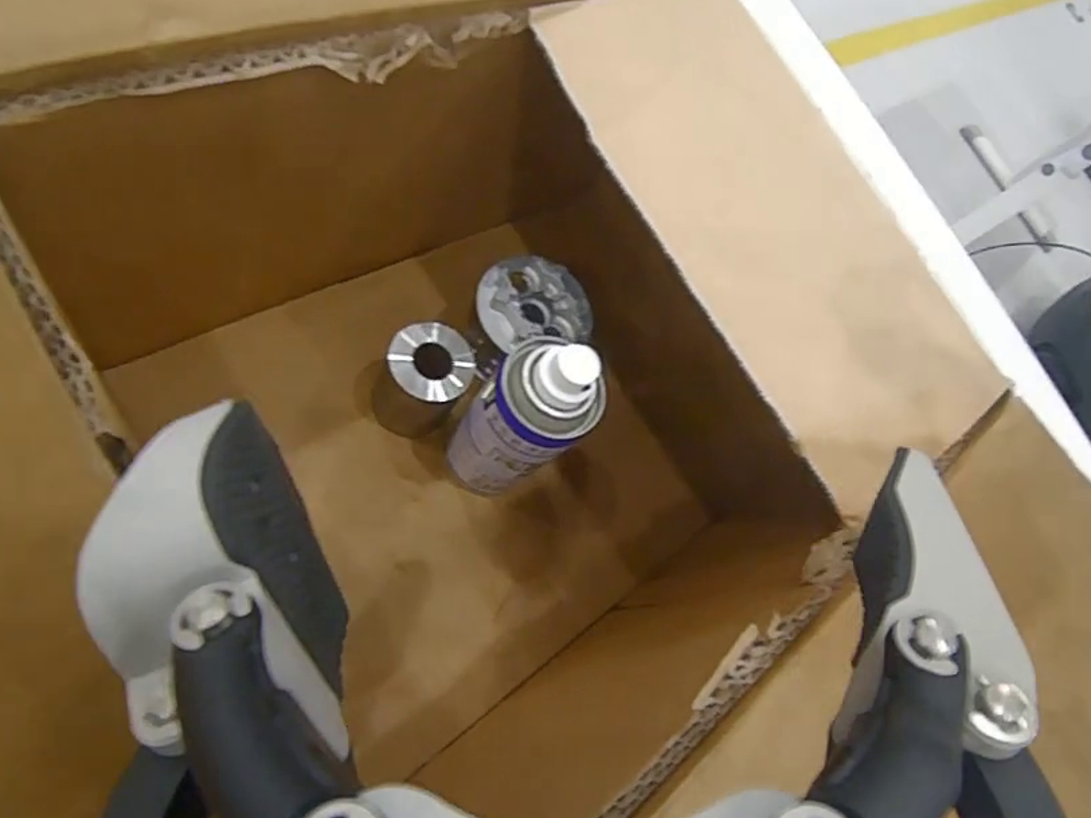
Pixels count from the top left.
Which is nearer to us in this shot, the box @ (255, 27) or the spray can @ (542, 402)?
box
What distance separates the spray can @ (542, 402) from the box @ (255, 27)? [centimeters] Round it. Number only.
15
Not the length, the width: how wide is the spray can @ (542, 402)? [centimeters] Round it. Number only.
4
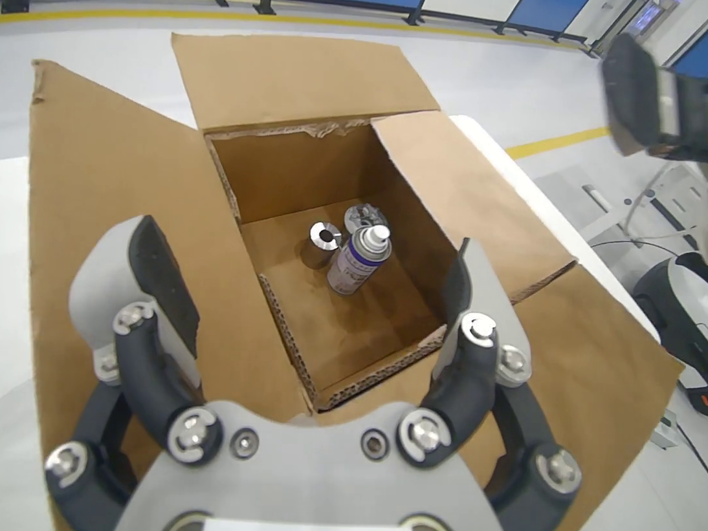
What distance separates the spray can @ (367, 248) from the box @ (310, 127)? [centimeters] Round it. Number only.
14
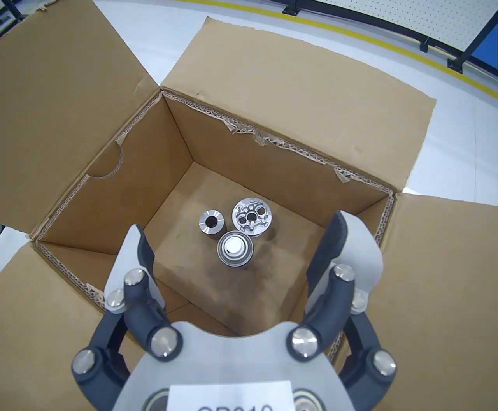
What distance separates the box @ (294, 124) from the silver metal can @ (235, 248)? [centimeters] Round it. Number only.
17
